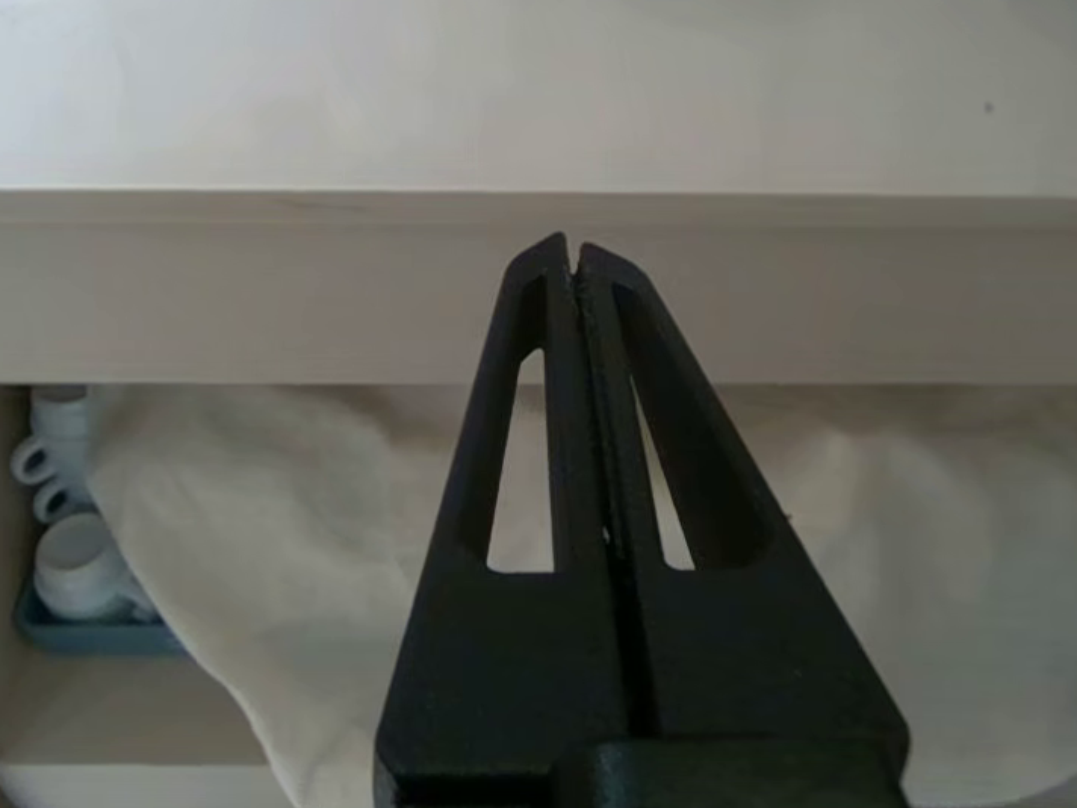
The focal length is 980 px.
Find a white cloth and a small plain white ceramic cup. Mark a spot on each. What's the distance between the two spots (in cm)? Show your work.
White cloth: pixel (262, 483), depth: about 64.8 cm
Small plain white ceramic cup: pixel (86, 586), depth: about 69.2 cm
Gap in the image plane: about 15.8 cm
Depth gap = 69.2 - 64.8 = 4.4 cm
Total distance = sqrt(gap in the image plane^2 + depth gap^2) = sqrt(15.8^2 + 4.4^2) = 16.4 cm
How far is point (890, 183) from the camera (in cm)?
34.0
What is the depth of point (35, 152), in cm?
34.8
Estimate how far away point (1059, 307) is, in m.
0.377
